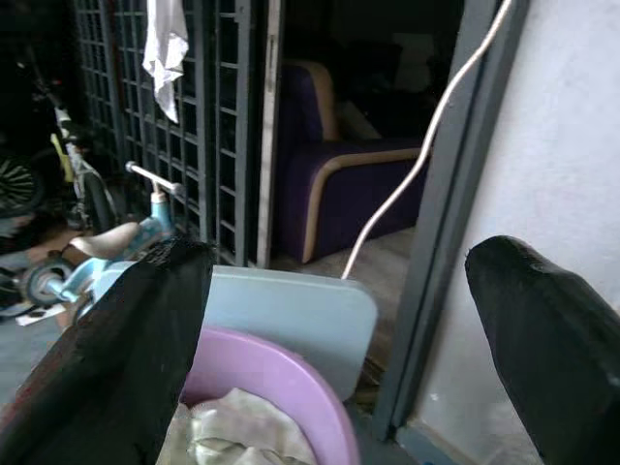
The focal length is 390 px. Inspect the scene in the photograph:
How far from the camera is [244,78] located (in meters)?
1.153

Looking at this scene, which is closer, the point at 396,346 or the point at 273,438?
the point at 273,438

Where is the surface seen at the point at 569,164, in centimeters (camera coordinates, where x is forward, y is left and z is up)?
(61.1, -40.5, 10.1)

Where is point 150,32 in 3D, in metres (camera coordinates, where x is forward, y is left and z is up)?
(1.108, 0.454, 0.557)

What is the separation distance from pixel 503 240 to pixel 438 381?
88.4 cm

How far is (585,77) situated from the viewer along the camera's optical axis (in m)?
0.576

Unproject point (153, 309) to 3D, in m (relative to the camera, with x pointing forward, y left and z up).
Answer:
(0.068, 0.027, -0.014)

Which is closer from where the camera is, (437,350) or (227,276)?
(227,276)

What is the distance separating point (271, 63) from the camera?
121.8cm

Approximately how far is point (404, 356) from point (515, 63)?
2.044ft

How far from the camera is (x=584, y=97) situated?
1.905 feet

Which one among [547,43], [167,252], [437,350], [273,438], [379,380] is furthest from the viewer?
[379,380]

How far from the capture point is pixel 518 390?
0.082m

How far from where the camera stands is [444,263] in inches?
30.07

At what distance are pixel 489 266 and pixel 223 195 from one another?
1.377 m

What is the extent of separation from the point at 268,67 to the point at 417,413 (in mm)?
1064

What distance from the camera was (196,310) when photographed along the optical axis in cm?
8.9

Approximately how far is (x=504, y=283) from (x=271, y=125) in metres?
1.280

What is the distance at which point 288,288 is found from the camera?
0.507m

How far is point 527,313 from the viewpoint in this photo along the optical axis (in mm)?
76

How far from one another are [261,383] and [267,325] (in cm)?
7.3

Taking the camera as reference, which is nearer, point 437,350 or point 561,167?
point 561,167

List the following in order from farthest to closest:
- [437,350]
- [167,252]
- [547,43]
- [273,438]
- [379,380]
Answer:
1. [379,380]
2. [437,350]
3. [547,43]
4. [273,438]
5. [167,252]
